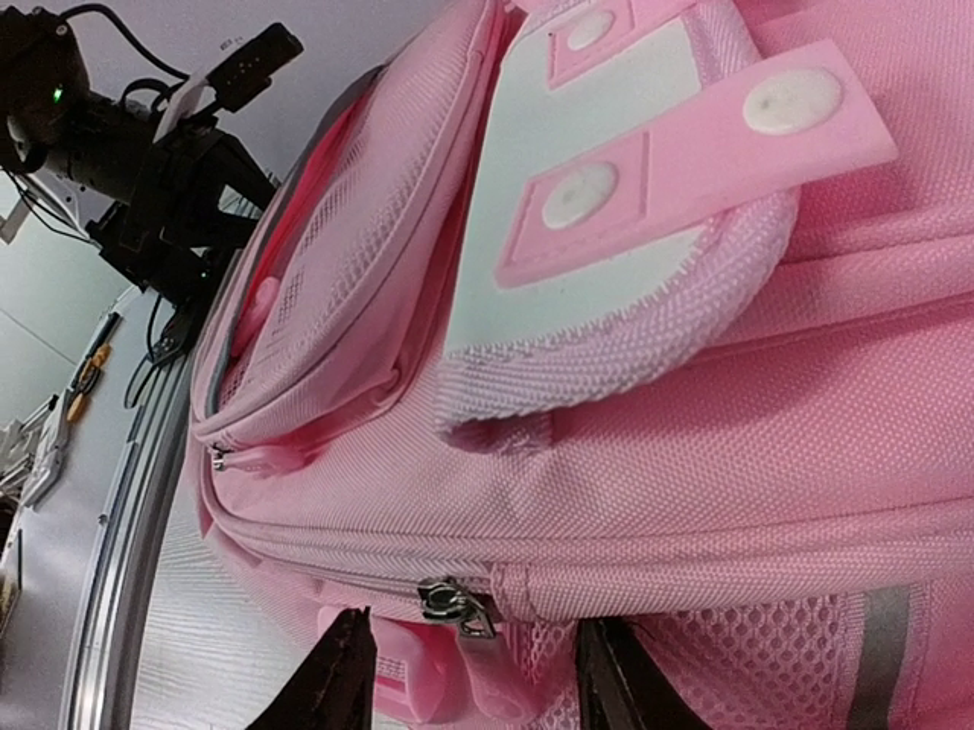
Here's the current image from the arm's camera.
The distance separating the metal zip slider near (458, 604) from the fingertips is 10 mm.
